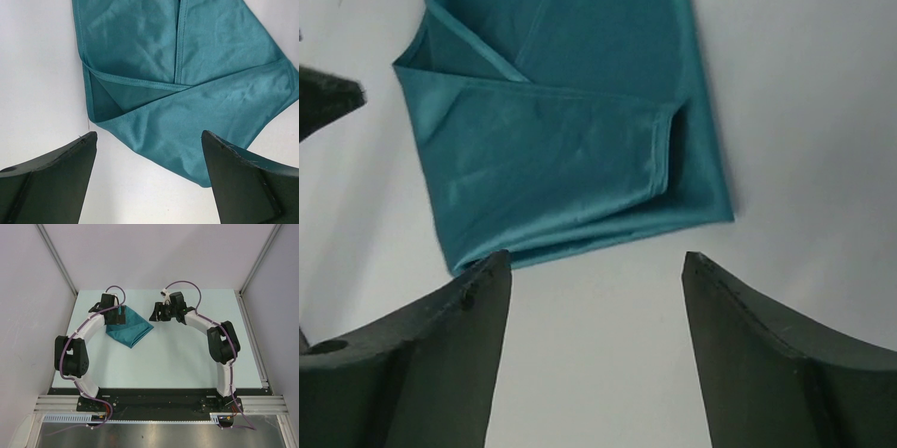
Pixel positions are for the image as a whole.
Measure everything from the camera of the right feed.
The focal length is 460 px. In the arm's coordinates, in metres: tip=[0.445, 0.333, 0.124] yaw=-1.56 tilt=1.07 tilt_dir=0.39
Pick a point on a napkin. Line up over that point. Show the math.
Napkin: at (559, 131)
Going straight down, the gripper lands at: (719, 244)
Gap right in the image ~ -0.096 m
Gap up in the image ~ 0.070 m
Image right, in the arm's axes = (cos(yaw), sin(yaw)) = (cos(-1.56), sin(-1.56)) = (0.011, -1.000)
Image up, in the arm's axes = (-sin(yaw), cos(yaw)) = (1.000, 0.011)
Move = gap right * image right + gap up * image up = -0.096 * (0.011, -1.000) + 0.070 * (1.000, 0.011) = (0.069, 0.097) m
New position = tip + move = (0.445, 0.333) + (0.069, 0.097) = (0.514, 0.430) m
Distance to move = sqrt(0.069**2 + 0.097**2) = 0.119 m
Lined up already (within 0.02 m)? 0.119 >= 0.02, so no
